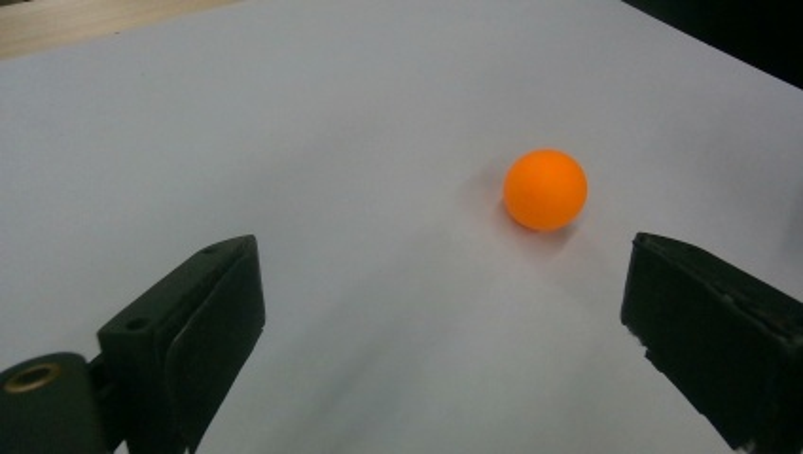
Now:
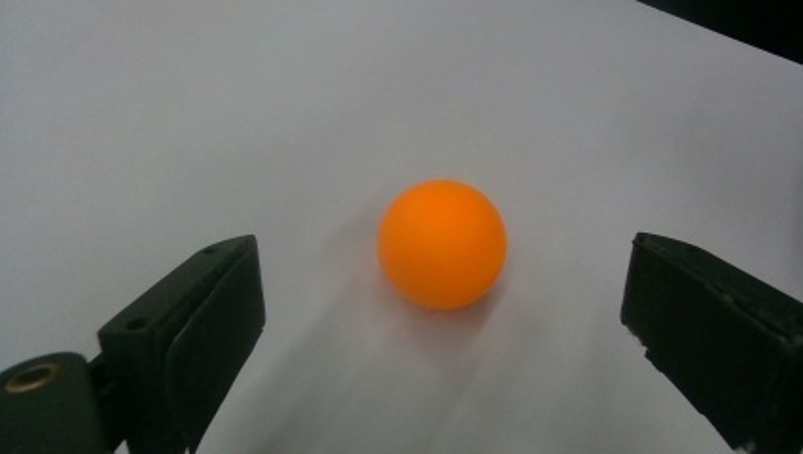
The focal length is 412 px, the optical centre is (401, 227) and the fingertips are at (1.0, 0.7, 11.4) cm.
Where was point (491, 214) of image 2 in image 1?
[579, 176]
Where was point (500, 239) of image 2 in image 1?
[583, 192]
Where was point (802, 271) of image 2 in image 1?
[797, 268]
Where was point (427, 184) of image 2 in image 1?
[538, 154]
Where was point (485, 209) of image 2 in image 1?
[575, 172]
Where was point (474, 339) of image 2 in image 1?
[552, 259]
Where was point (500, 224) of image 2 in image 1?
[584, 182]
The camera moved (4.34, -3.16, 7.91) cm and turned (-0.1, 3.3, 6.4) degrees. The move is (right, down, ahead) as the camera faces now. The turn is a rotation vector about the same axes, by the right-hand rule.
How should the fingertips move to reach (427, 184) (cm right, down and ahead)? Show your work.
Same point in image 1: (538, 154)
Lens distortion: small
Corrected for the turn = (538, 154) rotated by (0.1, -3.3, -6.4) degrees = (503, 141)
Parallax in x = 503 - 427 = 76 px
Pixels from centre = 503 - 401 = 102 px
Depth = (focal length * move right - pixels from centre * move ahead) / parallax = (412 * 4.34 - 102 * 7.91) / 76 = (1788.08 - 806.82) / 76 = 981.26 / 76 = 12.9 cm
Right of the camera = (x - centre x) * depth / focal length = (427 - 401) * 12.9 / 412 = 0.8 cm
Down from the camera = (y - centre y) * depth / focal length = (184 - 227) * 12.9 / 412 = -1.3 cm
Offset = (right, down, depth) - fingertips = (0.8, -1.3, 12.9) - (1.0, 0.7, 11.4) = (-0.2, -2.0, 1.5) cm
Is that point where the fingertips would close? no
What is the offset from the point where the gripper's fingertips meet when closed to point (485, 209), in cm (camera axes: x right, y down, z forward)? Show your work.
Same point in image 1: (575, 172)
Lens distortion: small
Corrected for the turn = (575, 172) rotated by (0.1, -3.3, -6.4) degrees = (541, 155)
Parallax in x = 541 - 485 = 56 px
Pixels from centre = 541 - 401 = 140 px
Depth = (focal length * move right - pixels from centre * move ahead) / parallax = (412 * 4.34 - 140 * 7.91) / 56 = (1788.08 - 1107.4) / 56 = 680.68 / 56 = 12.2 cm
Right of the camera = (x - centre x) * depth / focal length = (485 - 401) * 12.2 / 412 = 2.5 cm
Down from the camera = (y - centre y) * depth / focal length = (209 - 227) * 12.2 / 412 = -0.5 cm
Offset = (right, down, depth) - fingertips = (2.5, -0.5, 12.2) - (1.0, 0.7, 11.4) = (1.5, -1.2, 0.8) cm
Is that point where the fingertips would close? maybe
